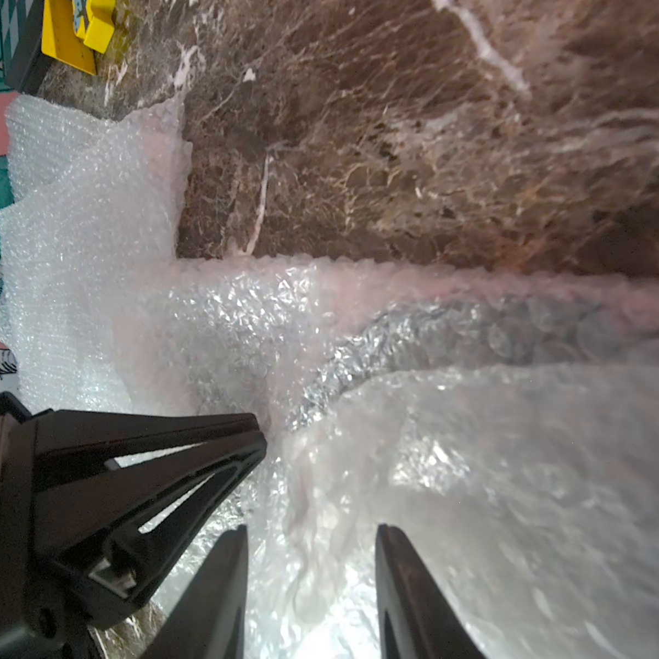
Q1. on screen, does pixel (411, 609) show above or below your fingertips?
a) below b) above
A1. a

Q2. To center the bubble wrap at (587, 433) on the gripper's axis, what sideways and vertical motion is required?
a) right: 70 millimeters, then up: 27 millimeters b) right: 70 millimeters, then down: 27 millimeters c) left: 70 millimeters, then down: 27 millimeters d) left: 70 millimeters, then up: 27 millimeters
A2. a

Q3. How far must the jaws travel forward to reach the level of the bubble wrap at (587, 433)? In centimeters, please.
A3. 1.1 centimeters

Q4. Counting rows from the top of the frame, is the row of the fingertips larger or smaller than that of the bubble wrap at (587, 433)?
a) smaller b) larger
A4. b

